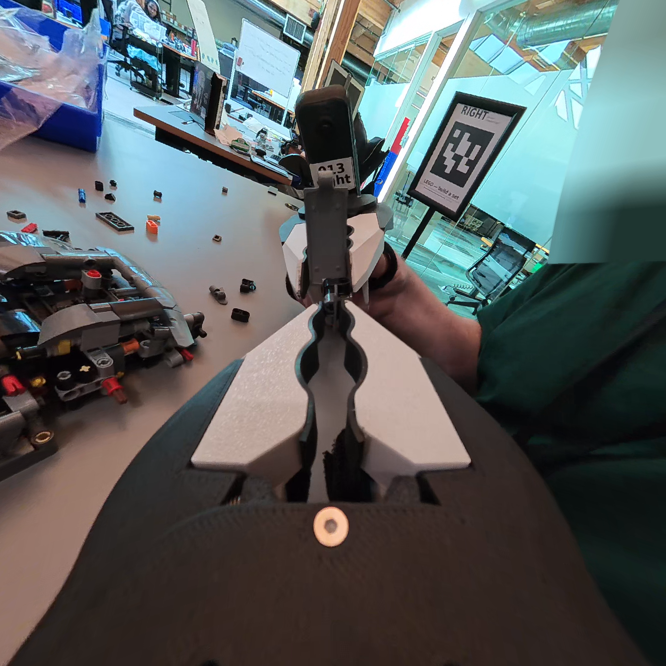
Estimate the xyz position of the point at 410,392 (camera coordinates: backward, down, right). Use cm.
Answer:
(-8.2, 1.7, 2.3)

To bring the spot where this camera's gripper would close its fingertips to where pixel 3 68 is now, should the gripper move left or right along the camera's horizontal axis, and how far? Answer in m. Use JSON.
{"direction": "left", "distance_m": 0.396}

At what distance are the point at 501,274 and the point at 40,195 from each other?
3.034 metres

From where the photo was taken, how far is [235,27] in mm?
4715

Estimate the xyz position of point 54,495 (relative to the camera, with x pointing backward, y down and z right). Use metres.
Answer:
(-0.122, 0.071, -0.122)

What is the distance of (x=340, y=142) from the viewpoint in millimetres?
237

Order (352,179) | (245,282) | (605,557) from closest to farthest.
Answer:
(605,557) < (352,179) < (245,282)

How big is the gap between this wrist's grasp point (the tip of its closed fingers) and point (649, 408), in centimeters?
22.6

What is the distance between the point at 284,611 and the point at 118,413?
0.162m

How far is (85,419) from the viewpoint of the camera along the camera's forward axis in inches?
5.83

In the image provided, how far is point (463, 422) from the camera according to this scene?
0.238 feet

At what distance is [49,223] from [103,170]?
167 mm

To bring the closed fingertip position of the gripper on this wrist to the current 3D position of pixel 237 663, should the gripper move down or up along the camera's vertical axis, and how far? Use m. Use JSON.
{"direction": "down", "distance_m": 0.058}

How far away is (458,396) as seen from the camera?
0.263 ft

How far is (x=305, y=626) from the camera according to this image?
0.039m

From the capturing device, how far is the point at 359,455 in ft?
0.236

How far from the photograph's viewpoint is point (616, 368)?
21.1 cm

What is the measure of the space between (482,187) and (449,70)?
1646 mm

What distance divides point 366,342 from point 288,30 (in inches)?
281.13

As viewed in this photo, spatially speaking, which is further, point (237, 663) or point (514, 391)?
point (514, 391)

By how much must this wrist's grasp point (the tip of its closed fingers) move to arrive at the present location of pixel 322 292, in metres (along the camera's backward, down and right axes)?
(-0.007, -0.008, -0.006)

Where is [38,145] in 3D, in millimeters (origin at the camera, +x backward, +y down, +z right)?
(-342, -230, -361)

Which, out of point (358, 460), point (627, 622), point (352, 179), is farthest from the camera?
point (352, 179)

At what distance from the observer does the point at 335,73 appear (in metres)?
1.376

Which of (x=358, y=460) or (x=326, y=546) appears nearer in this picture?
(x=326, y=546)

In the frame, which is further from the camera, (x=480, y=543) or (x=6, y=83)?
(x=6, y=83)

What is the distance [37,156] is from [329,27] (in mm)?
6176
